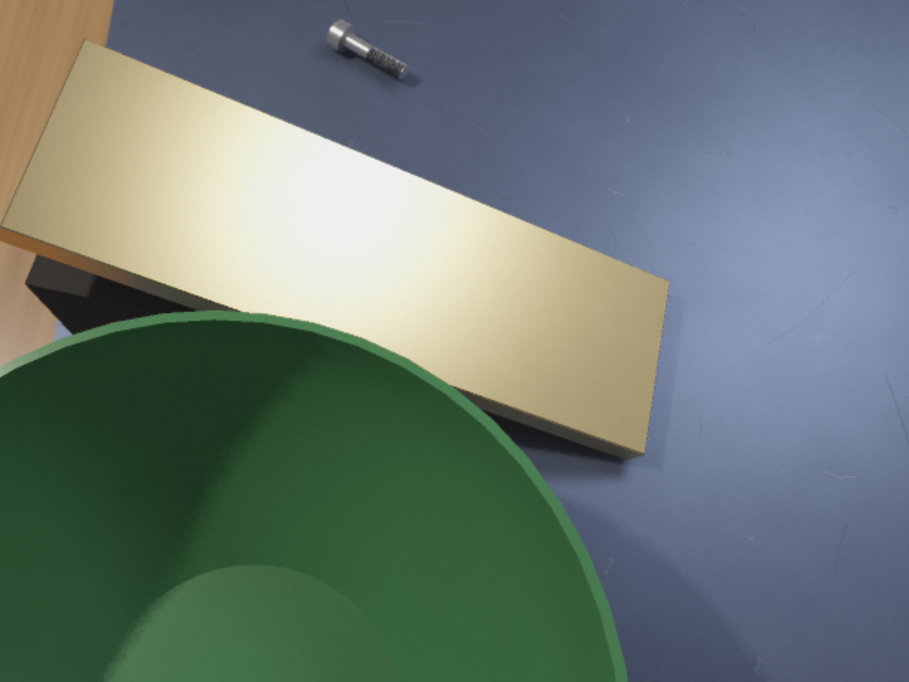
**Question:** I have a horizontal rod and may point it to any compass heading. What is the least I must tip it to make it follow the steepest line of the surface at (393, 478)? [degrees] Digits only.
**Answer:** 53

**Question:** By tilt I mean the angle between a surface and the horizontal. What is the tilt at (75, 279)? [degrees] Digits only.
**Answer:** 0

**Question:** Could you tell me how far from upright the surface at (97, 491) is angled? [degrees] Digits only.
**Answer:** 39

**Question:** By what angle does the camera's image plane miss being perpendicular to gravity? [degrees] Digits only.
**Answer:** 22

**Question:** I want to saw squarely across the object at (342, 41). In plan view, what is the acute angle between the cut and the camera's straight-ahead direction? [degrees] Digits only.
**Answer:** 34

